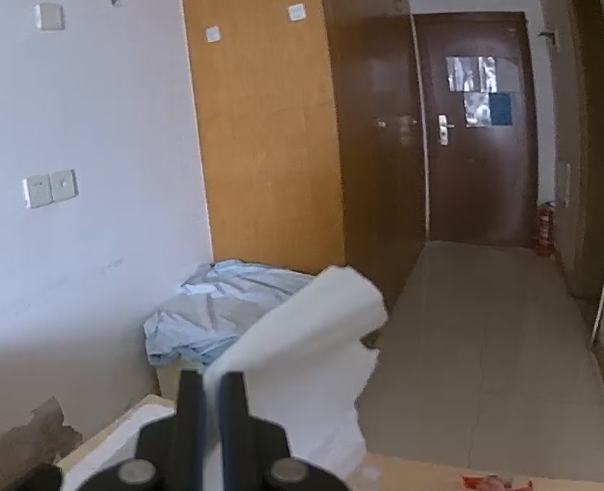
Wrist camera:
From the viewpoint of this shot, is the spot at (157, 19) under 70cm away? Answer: no
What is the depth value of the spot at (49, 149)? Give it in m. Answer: ~1.093m
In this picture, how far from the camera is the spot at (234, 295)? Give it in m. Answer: ~1.584m
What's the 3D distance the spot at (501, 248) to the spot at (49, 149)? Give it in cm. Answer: ~358.7cm
